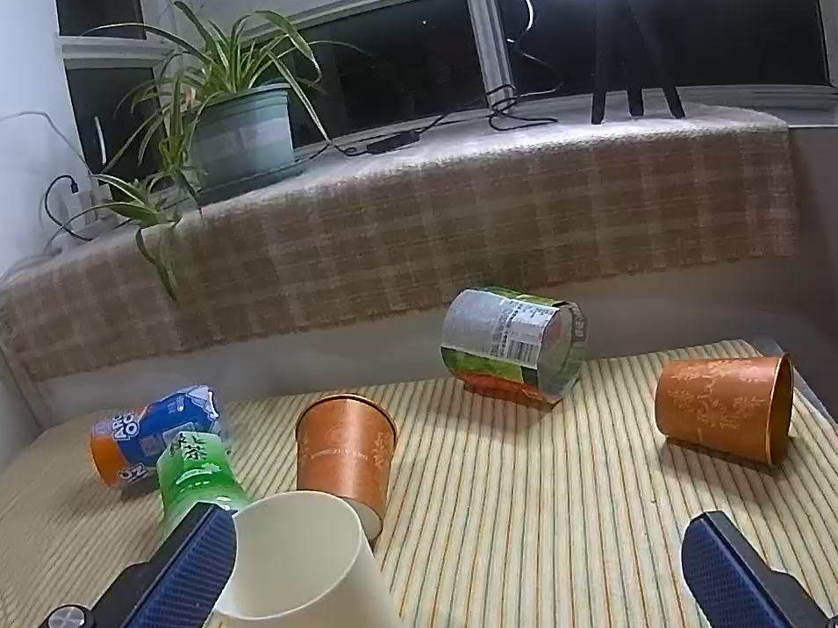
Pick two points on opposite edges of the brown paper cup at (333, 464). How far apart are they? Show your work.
Actual span ≈ 6.0 cm
Opposite edges: (296, 458), (389, 473)
Span in the image = sqrt((389 - 296)^2 + (473 - 458)^2) = 94 px
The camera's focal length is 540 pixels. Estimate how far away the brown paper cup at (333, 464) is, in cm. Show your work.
Depth = focal length * actual span / span in the image = 540 * 6.0 / 94 = 34.5 cm
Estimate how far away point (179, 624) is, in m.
0.08
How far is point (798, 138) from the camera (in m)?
0.40
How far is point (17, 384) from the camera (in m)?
0.57
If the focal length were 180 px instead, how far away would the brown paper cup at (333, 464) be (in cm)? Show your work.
Depth = focal length * actual span / span in the image = 180 * 6.0 / 94 = 11.5 cm
